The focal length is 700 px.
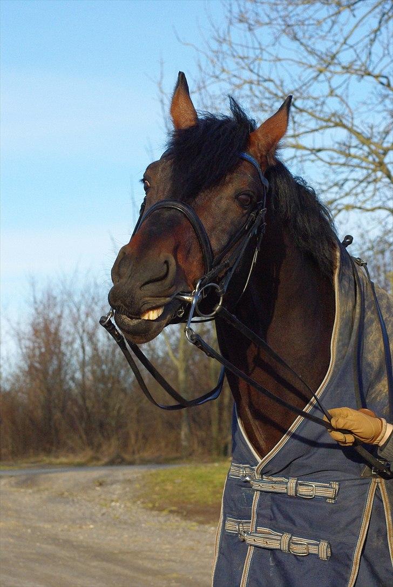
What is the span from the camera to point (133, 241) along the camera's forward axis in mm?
2240

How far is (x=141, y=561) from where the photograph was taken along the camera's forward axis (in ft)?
21.6

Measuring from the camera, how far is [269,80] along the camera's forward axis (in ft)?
34.2

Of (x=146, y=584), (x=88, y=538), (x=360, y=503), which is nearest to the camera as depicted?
(x=360, y=503)

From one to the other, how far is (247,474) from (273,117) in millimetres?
1356

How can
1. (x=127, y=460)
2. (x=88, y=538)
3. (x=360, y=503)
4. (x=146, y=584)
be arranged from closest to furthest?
(x=360, y=503)
(x=146, y=584)
(x=88, y=538)
(x=127, y=460)

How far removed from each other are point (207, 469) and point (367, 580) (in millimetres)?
11134

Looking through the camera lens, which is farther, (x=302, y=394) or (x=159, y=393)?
(x=159, y=393)

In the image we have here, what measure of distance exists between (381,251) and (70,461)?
10.7 m

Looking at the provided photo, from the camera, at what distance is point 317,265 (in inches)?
107

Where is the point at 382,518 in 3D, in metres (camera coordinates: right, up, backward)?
(0.64, -0.77, -2.42)

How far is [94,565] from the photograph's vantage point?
6211 millimetres

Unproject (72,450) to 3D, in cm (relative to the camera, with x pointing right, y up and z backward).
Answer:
(-349, -440, -1973)

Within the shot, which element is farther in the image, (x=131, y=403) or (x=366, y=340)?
(x=131, y=403)

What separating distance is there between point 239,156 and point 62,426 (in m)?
18.6

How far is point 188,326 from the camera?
2230 millimetres

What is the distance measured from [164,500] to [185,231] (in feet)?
29.3

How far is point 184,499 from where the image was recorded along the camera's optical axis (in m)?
10.4

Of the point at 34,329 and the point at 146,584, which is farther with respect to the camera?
the point at 34,329

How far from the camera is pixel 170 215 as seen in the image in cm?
232

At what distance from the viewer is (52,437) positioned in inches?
787

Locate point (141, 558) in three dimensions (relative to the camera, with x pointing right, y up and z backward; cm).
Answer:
(-53, -253, -671)

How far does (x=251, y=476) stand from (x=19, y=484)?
10712 mm
